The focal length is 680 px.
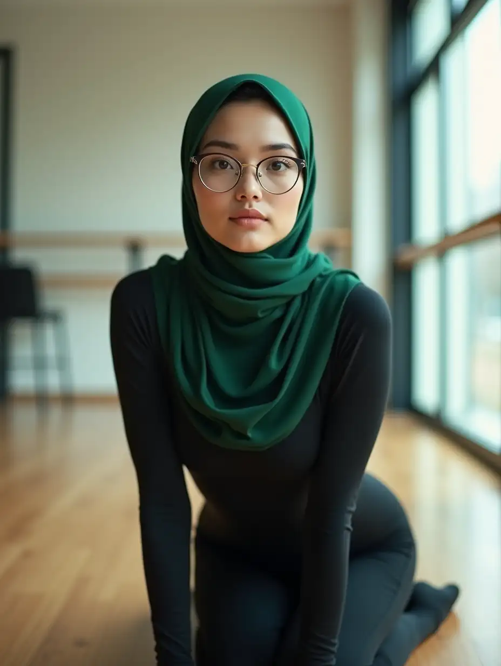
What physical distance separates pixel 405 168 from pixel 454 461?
2273 mm

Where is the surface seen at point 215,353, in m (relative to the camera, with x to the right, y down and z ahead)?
(-0.05, 0.03, 0.94)

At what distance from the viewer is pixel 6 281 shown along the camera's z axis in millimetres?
4352

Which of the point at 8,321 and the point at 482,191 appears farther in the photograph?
the point at 8,321

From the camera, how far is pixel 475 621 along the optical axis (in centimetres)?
132

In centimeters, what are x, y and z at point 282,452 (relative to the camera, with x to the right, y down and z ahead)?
(4, 17, 96)

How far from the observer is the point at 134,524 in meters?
1.95

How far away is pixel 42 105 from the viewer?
202 inches

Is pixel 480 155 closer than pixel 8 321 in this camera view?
Yes

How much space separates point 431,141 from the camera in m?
4.10

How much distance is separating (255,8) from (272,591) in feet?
15.5

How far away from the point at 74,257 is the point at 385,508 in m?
4.27

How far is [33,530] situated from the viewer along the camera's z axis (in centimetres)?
189

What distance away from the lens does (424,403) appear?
4.20 meters

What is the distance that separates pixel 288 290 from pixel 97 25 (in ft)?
15.9

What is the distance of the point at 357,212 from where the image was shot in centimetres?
452

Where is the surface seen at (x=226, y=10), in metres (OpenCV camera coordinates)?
(-0.18, -2.35, 4.94)

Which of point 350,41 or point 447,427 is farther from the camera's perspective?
point 350,41

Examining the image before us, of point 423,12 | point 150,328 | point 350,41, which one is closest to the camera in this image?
point 150,328

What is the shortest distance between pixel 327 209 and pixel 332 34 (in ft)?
4.17

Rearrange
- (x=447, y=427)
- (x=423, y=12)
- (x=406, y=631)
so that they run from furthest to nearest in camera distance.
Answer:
(x=423, y=12), (x=447, y=427), (x=406, y=631)

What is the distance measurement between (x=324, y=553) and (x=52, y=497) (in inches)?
60.7

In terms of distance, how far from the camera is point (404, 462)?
2.79m
